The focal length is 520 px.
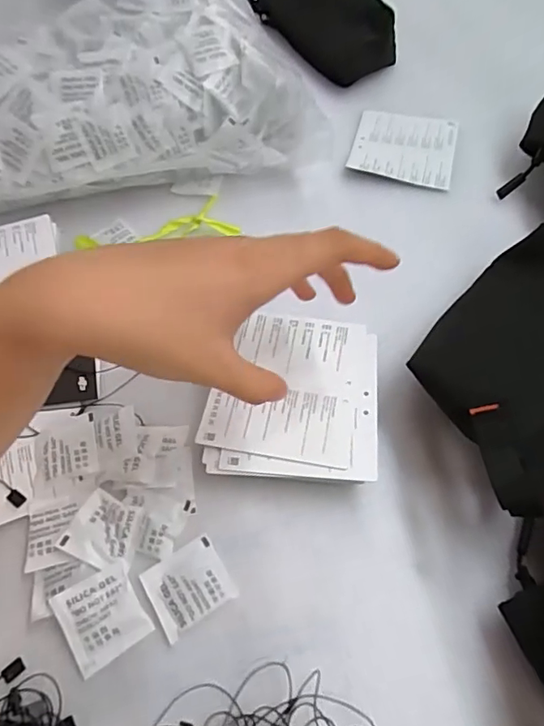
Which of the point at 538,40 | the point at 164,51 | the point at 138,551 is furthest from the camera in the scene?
the point at 538,40

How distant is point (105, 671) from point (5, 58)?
1.435 ft

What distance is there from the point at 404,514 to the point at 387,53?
0.483m

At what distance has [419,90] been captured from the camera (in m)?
0.790

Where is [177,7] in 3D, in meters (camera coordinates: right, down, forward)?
(-0.080, -0.303, 0.449)

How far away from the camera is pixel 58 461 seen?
12.51 inches

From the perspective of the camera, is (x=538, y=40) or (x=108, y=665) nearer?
(x=108, y=665)

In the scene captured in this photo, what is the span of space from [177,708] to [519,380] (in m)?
0.244

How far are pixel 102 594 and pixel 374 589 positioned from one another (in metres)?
0.146

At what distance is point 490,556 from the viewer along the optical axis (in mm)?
287

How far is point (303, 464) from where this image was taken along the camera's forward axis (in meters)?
0.299

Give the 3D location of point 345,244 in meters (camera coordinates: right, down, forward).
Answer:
(0.034, -0.055, 0.243)

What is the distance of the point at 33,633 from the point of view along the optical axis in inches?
10.79

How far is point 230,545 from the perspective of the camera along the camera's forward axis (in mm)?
298

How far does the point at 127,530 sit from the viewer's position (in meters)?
0.291

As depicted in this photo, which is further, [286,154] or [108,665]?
[286,154]

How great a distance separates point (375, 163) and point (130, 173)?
8.60 inches

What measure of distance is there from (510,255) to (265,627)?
290mm

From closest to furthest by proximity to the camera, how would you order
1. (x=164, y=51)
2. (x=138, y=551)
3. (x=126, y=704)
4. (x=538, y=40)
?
(x=126, y=704)
(x=138, y=551)
(x=164, y=51)
(x=538, y=40)

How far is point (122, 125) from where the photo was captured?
415 millimetres

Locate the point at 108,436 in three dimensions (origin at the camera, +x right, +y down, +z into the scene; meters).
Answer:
(-0.102, 0.046, 0.326)

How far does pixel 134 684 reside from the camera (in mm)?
264

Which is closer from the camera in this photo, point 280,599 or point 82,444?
point 280,599
